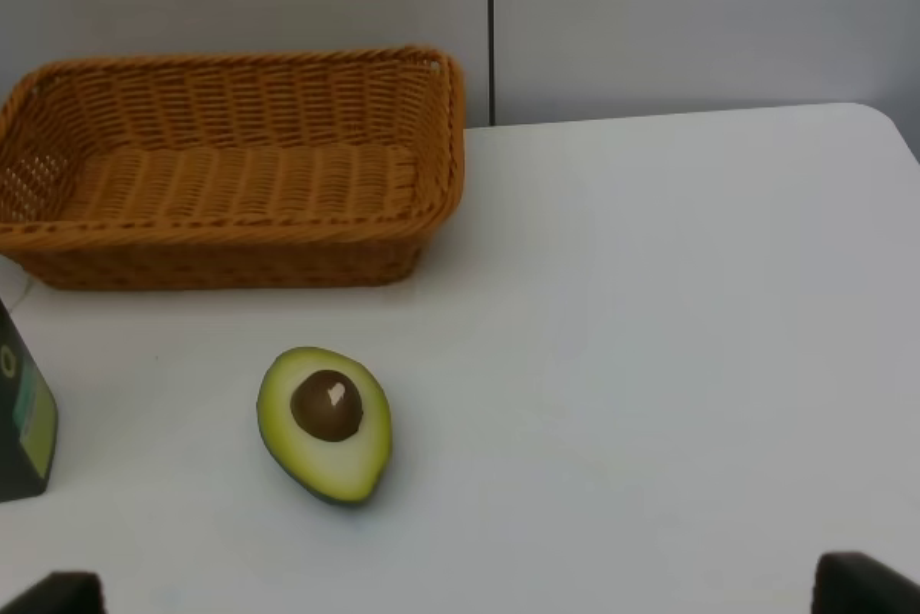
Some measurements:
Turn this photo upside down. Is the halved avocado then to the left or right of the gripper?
Right.

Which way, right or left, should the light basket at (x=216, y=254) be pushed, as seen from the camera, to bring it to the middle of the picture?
Right.

